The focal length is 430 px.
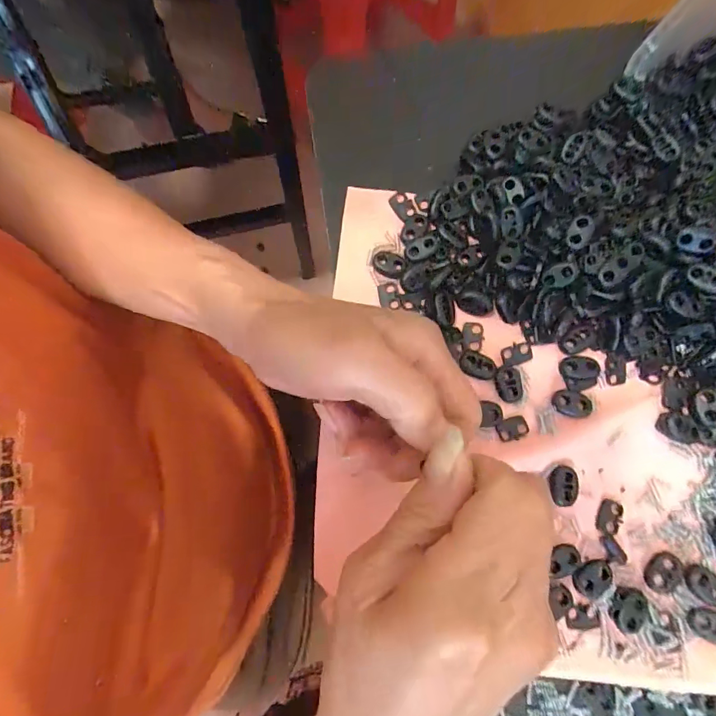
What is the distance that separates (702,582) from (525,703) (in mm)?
112

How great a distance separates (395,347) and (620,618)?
7.79 inches

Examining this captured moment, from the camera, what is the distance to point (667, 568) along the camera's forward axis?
0.230 m

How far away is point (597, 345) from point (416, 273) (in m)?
0.115

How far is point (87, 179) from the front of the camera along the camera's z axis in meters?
0.232

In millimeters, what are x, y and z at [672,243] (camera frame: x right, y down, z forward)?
(180, -66, 245)

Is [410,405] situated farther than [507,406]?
No

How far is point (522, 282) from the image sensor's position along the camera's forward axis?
25.4cm

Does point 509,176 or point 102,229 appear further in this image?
point 509,176

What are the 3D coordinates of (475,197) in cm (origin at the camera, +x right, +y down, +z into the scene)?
(7.2, -9.9, 26.4)

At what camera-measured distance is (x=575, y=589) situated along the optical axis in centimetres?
22.9

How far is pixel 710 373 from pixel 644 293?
0.056 metres

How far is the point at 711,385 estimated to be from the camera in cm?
23.7

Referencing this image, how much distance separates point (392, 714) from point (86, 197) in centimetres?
26.6

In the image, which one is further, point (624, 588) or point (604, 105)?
point (604, 105)

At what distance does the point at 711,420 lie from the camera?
236mm

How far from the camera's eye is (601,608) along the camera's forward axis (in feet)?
0.743

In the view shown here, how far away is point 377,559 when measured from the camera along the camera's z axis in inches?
5.79

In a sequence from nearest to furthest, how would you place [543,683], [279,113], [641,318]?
[279,113]
[543,683]
[641,318]

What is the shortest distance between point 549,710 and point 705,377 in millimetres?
194

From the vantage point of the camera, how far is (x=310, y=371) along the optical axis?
16.4cm

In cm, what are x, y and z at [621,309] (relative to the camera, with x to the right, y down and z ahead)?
(15.3, -2.8, 24.7)

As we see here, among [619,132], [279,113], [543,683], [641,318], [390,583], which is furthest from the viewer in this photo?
[619,132]
